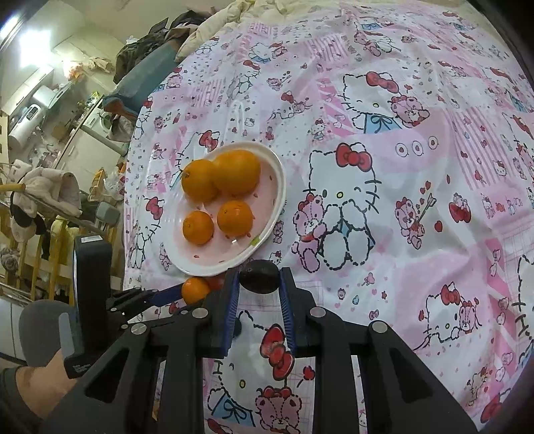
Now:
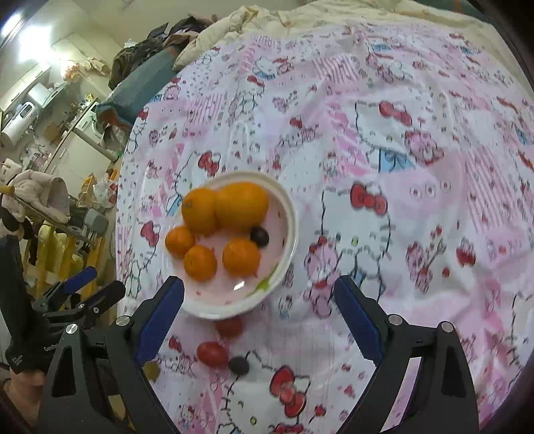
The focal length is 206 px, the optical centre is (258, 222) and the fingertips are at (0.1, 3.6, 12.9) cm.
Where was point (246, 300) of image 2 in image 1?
[237, 257]
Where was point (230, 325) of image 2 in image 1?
[224, 282]
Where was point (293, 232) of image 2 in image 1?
[281, 191]
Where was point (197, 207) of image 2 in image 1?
[195, 176]
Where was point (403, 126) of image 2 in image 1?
[390, 93]
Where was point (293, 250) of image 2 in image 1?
[280, 207]
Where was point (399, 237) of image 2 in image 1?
[386, 191]
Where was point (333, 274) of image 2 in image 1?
[319, 227]
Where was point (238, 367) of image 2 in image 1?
[232, 328]
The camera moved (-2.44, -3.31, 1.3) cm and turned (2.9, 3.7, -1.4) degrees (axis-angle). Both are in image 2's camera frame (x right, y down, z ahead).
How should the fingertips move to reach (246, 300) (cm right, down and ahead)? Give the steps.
Same point in image 1: (237, 257)
Lens distortion: too large to triangulate
Depth by eye ≈ 20.1 cm
Right of the camera ≈ -1.2 cm
Down from the camera ≈ 8.0 cm
From the fingertips = (right, down, depth) − fingertips = (-1.2, 8.0, 20.1) − (0.1, 3.6, 12.9) = (-1.3, 4.4, 7.2) cm
Would the fingertips close on that exact spot? no
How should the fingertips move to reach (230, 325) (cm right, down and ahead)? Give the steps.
Same point in image 1: (224, 282)
Lens distortion: too large to triangulate
Depth by eye ≈ 19.9 cm
Right of the camera ≈ -3.0 cm
Down from the camera ≈ 11.0 cm
From the fingertips = (right, down, depth) − fingertips = (-3.0, 11.0, 19.9) − (0.1, 3.6, 12.9) = (-3.1, 7.4, 7.0) cm
Would the fingertips close on that exact spot? no
